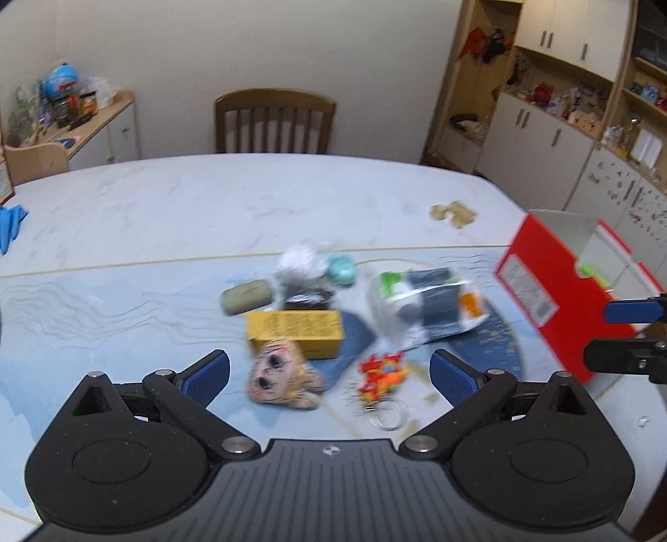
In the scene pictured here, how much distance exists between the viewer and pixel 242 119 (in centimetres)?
104.2

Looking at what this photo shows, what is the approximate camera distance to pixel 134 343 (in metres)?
0.24

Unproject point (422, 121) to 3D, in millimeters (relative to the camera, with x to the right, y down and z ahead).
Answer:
(435, -740, 1305)

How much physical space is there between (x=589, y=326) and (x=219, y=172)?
59.3 centimetres

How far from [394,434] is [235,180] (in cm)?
43.9

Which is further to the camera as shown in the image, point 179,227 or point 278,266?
point 179,227

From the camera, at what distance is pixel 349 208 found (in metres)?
0.47

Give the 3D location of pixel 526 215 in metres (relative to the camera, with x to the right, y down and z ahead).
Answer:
(0.251, -0.080, 0.337)

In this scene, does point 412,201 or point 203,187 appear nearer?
point 203,187

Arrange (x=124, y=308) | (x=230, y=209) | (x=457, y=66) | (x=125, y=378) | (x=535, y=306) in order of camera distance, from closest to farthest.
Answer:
(x=125, y=378), (x=124, y=308), (x=535, y=306), (x=230, y=209), (x=457, y=66)

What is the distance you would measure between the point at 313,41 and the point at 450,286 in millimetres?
1132

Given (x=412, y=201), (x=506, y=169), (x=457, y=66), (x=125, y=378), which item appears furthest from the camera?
(x=457, y=66)

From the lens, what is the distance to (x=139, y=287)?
29.2cm

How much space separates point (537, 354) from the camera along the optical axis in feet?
1.02

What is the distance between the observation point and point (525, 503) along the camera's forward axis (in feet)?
0.12

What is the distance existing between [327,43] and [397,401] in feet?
4.06

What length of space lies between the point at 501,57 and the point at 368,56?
7.275ft

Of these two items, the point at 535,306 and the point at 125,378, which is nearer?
the point at 125,378

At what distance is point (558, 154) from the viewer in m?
1.66

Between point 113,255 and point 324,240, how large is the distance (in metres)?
0.27

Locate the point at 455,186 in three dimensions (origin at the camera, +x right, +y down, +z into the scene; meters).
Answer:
(0.273, -0.199, 0.622)

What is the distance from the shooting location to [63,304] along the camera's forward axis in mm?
251

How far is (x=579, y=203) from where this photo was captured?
1.57m
